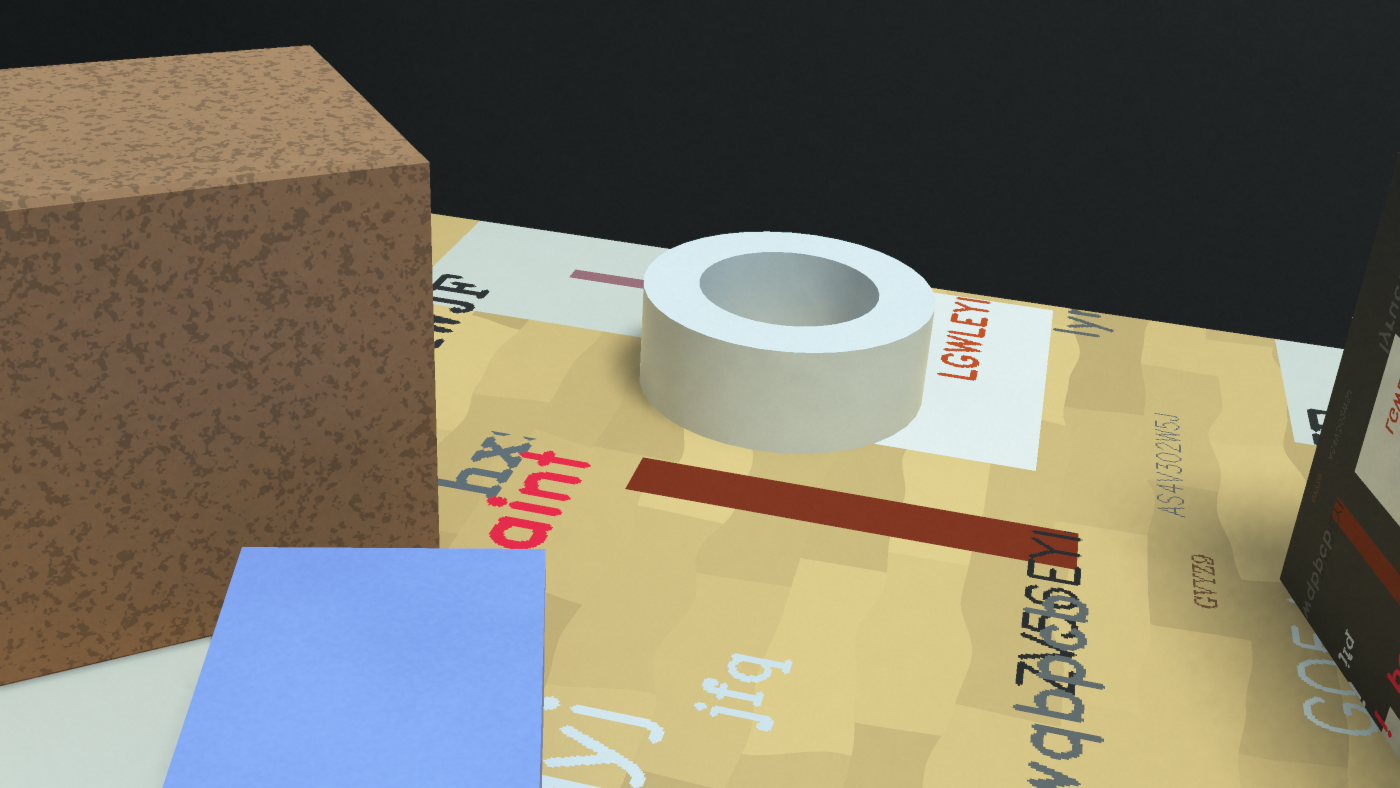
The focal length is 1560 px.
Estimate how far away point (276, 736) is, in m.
0.159
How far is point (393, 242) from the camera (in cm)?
19.7
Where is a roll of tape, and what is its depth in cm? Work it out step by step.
Pixel: (780, 365)
Opposite edges: (642, 331), (928, 353)
Apparent span = sqrt((928 - 642)**2 + (353 - 331)**2) = 287 px
Physical span ~ 4.9 cm
Depth = focal length * physical span / apparent span = 1560 * 4.9 / 287 = 26.6 cm
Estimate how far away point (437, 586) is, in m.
0.184
